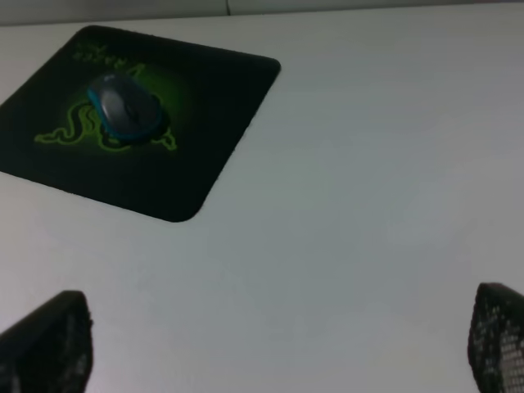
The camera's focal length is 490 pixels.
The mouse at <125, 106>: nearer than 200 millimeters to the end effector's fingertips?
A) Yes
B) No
B) No
